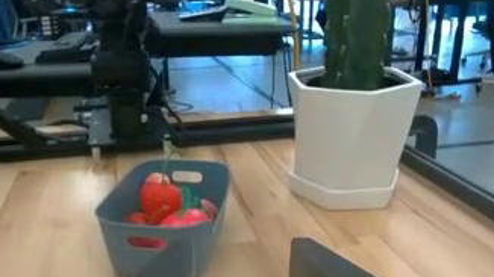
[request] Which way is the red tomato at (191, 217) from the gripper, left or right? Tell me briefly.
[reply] Left, as far as I can tell.
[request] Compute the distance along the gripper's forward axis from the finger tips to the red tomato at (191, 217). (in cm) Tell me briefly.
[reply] 29.7 cm ahead.
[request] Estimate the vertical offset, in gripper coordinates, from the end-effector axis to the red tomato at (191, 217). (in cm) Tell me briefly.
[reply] Shift 13.6 cm down.
